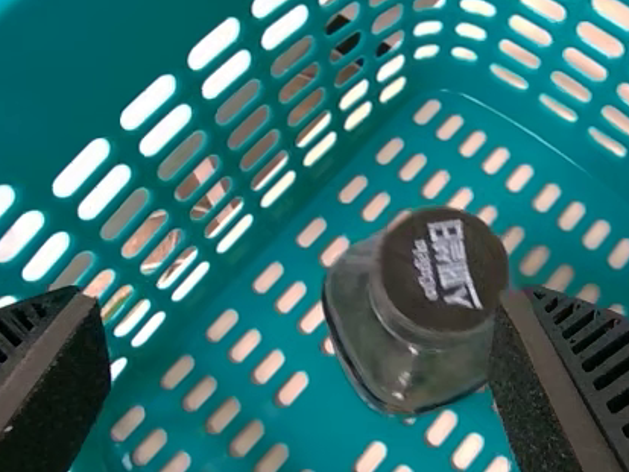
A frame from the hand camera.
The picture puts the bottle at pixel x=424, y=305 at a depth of 0.165 m.
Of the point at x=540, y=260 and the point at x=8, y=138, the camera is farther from the point at x=540, y=260.
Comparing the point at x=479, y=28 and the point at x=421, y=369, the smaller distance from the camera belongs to the point at x=421, y=369.
